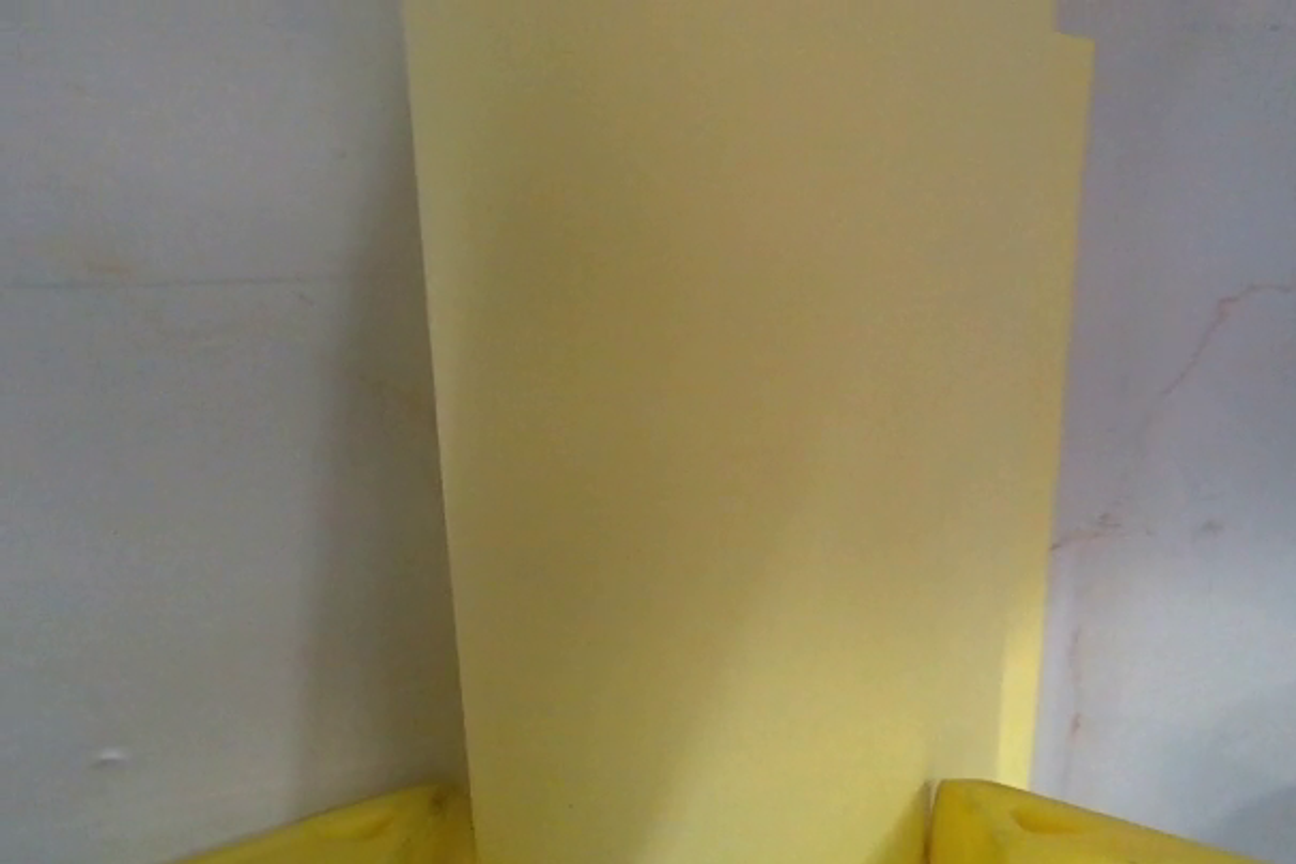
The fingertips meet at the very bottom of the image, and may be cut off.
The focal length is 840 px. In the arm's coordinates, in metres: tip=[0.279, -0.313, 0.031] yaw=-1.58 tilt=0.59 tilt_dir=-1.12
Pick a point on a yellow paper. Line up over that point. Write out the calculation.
Yellow paper: at (749, 244)
Going straight down, the gripper lands at: (699, 825)
Error right in the image: about 0.005 m
Error up in the image: about 0.062 m
Image right, in the arm's axes = (cos(yaw), sin(yaw)) = (cos(-1.58), sin(-1.58)) = (-0.009, -1.000)
Image up, in the arm's axes = (-sin(yaw), cos(yaw)) = (1.000, -0.009)
Move = error right * image right + error up * image up = 0.005 * (-0.009, -1.000) + 0.062 * (1.000, -0.009) = (0.062, -0.006) m
Target = tip + move = (0.279, -0.313) + (0.062, -0.006) = (0.341, -0.319) m
Distance to move = sqrt(0.062^2 + (-0.006)^2) = 0.062 m
Lined up before the move (within 0.02 m)? 0.062 >= 0.02, so no
